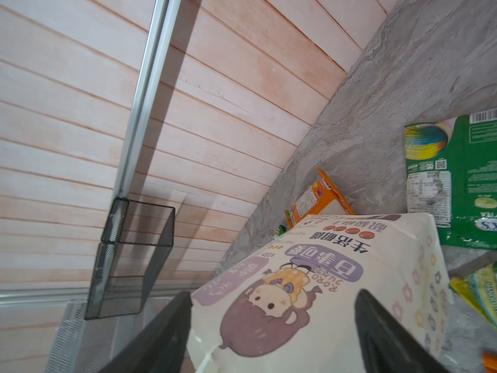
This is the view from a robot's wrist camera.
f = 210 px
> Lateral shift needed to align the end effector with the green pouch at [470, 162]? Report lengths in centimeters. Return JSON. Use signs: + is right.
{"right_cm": 24.5}
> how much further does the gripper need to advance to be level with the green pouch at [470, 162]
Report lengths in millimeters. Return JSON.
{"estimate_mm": 185}
